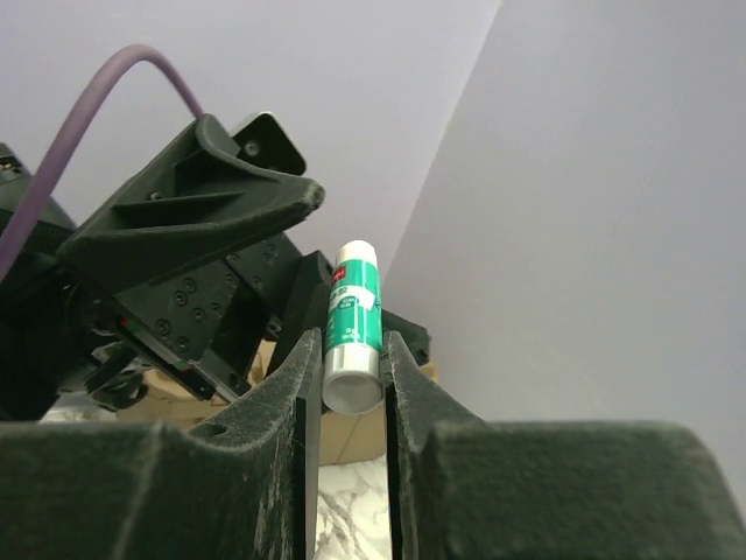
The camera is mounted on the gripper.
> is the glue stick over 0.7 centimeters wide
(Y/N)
Y.
